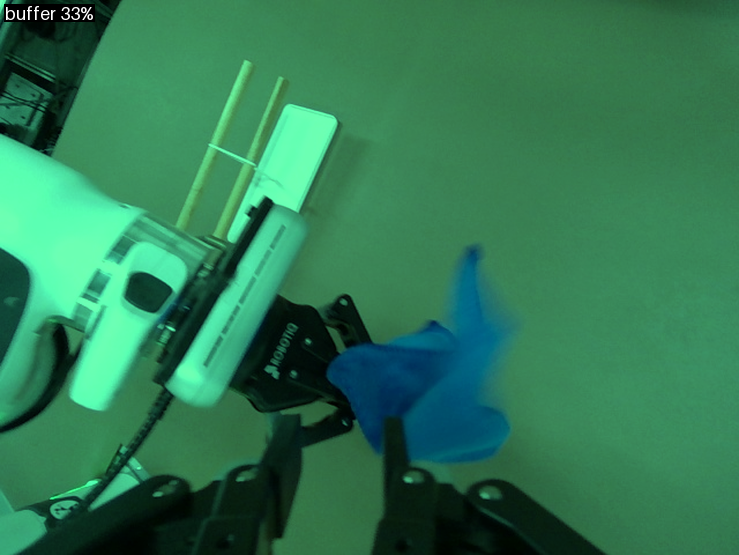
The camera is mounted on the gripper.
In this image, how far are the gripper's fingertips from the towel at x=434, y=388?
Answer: About 0.055 m.
